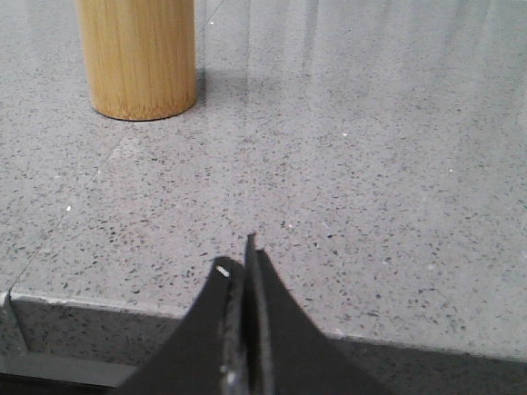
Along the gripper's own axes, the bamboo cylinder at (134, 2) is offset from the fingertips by 6.6 cm left, 6.8 cm up and 19.8 cm forward.
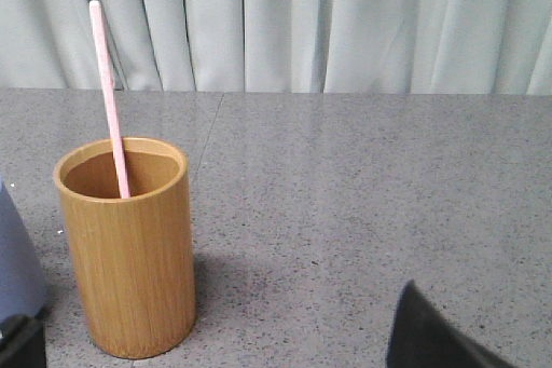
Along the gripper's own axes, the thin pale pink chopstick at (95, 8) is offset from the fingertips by 7.0 cm left, 6.8 cm up and 24.3 cm forward.
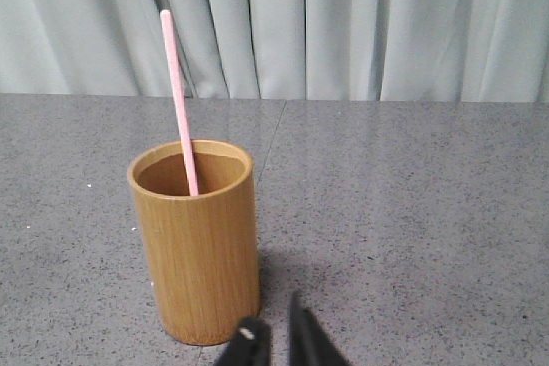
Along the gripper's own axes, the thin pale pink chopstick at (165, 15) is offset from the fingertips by 6.8 cm left, 8.0 cm up and 23.0 cm forward.
